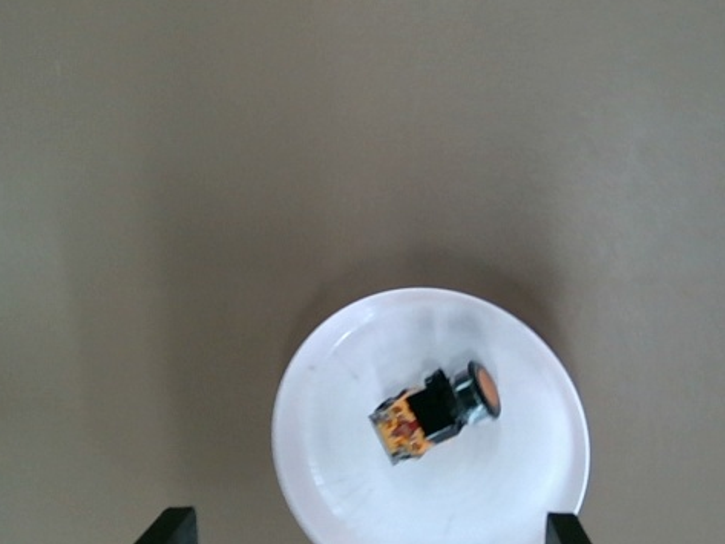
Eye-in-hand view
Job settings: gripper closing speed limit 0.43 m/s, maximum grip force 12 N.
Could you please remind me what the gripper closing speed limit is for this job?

The gripper closing speed limit is 0.43 m/s.

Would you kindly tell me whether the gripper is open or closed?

The gripper is open, with its two dark fingertips set wide apart.

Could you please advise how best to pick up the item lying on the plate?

Gently, by the sides of its body.

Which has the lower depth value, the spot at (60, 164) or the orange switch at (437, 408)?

The orange switch at (437, 408).

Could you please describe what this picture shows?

A small push-button switch with a round orange top and a black and orange body lies on its side on a white plate, which rests on a plain grey-brown surface.

